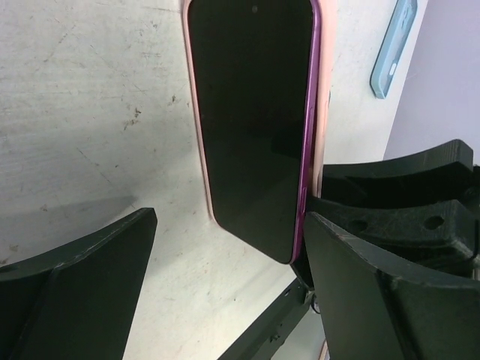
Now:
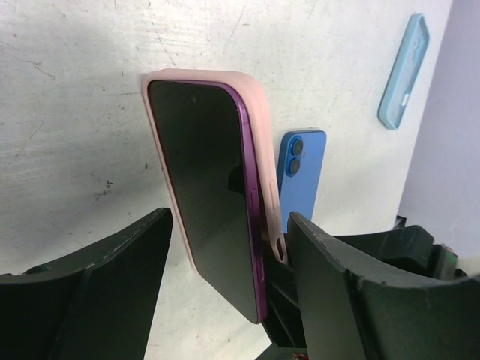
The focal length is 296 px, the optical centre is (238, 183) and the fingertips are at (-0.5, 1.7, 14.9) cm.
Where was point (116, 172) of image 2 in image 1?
[145, 100]
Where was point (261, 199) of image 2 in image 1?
[315, 121]
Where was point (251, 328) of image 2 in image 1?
[254, 288]
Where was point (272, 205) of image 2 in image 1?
[322, 132]
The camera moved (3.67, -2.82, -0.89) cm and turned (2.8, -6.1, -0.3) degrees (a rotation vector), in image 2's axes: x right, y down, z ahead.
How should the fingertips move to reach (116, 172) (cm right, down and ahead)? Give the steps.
In image 1: (145, 100)
Lens distortion: small
With the camera's turn undone = (145, 100) rotated by (-2.8, 6.1, 0.3) degrees = (180, 117)
Disparity in x = 180 - 116 = 64 px
Pixels from centre = 180 - 238 = -58 px
Depth = (focal length × move right - pixels from centre × move ahead) / disparity = (296 × 3.67 - (-58) × (-0.89)) / 64 = (1086.32 - 51.62) / 64 = 1034.7 / 64 = 16.2 cm
Right of the camera = (x - centre x) × depth / focal length = (116 - 238) × 16.2 / 296 = -6.7 cm
Down from the camera = (y - centre y) × depth / focal length = (172 - 183) × 16.2 / 296 = -0.6 cm
Offset = (right, down, depth) - fingertips = (-6.7, -0.6, 16.2) - (-0.5, 1.7, 14.9) = (-6.2, -2.3, 1.3) cm
Is that point where the fingertips would close? no
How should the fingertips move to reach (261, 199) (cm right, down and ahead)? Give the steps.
In image 1: (315, 121)
Lens distortion: small
With the camera's turn undone = (315, 121) rotated by (-2.8, 6.1, 0.3) degrees = (349, 135)
Disparity in x = 349 - 261 = 88 px
Pixels from centre = 349 - 238 = 111 px
Depth = (focal length × move right - pixels from centre × move ahead) / disparity = (296 × 3.67 - 111 × (-0.89)) / 88 = (1086.32 - (-98.79)) / 88 = 1185.11 / 88 = 13.5 cm
Right of the camera = (x - centre x) × depth / focal length = (261 - 238) × 13.5 / 296 = 1.0 cm
Down from the camera = (y - centre y) × depth / focal length = (199 - 183) × 13.5 / 296 = 0.7 cm
Offset = (right, down, depth) - fingertips = (1.0, 0.7, 13.5) - (-0.5, 1.7, 14.9) = (1.5, -1.0, -1.4) cm
Is that point where the fingertips would close? maybe
